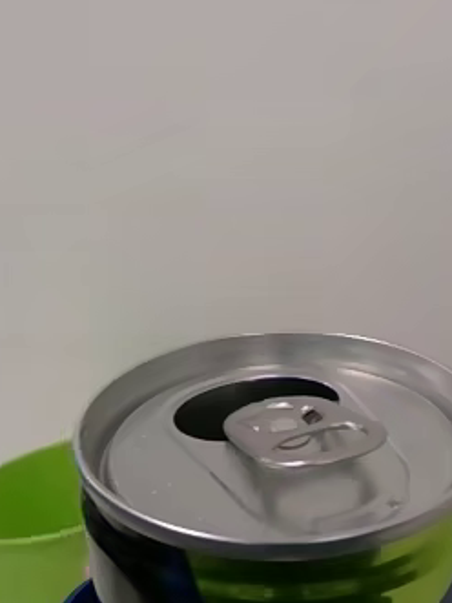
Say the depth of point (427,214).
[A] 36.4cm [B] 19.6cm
A
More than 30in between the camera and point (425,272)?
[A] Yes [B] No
B
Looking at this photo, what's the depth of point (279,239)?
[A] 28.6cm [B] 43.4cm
B
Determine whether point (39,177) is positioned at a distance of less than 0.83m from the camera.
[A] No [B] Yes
B
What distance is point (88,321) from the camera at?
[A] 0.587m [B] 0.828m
A
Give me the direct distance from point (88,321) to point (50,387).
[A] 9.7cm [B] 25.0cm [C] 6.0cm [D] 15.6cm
A
